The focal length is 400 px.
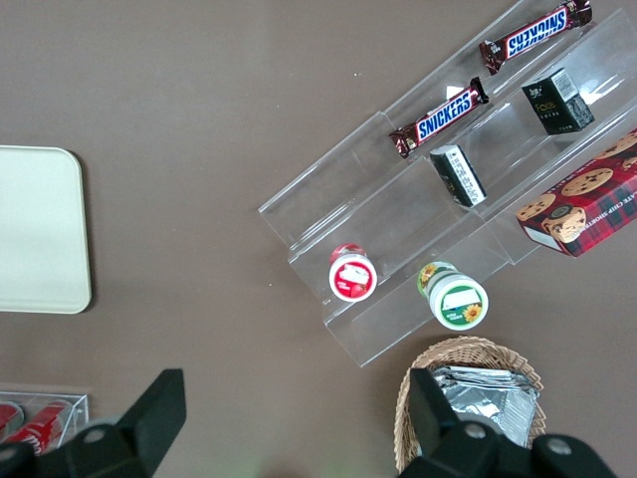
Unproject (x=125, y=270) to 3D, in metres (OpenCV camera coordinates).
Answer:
(-0.303, 0.052, 0.604)

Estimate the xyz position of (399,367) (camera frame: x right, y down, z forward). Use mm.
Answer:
(122, 215, 643)

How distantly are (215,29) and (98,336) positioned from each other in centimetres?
49.3

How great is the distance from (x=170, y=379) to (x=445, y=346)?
0.539m

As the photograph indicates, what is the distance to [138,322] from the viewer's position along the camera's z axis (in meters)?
0.622

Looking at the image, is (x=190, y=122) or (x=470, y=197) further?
(x=190, y=122)

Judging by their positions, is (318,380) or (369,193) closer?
(369,193)

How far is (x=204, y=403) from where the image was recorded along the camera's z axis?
0.647 meters

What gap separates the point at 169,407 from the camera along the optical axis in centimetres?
12.7

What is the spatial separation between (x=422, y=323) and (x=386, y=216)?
0.533 feet

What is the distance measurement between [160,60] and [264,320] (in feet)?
1.321

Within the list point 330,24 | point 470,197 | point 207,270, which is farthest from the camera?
point 207,270

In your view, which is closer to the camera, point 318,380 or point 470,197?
point 470,197

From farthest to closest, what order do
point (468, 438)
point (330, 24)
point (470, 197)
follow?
point (330, 24), point (470, 197), point (468, 438)

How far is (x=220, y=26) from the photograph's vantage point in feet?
1.758

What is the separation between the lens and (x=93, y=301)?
24.17 inches

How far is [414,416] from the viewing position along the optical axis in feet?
0.477

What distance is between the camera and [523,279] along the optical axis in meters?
0.609

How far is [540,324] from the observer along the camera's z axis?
0.623 m

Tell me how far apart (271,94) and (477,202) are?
314mm

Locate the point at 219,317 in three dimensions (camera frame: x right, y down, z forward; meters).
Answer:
(-0.165, 0.127, 0.620)

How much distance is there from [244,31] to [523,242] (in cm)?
45.7

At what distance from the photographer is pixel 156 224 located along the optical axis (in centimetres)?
59.0
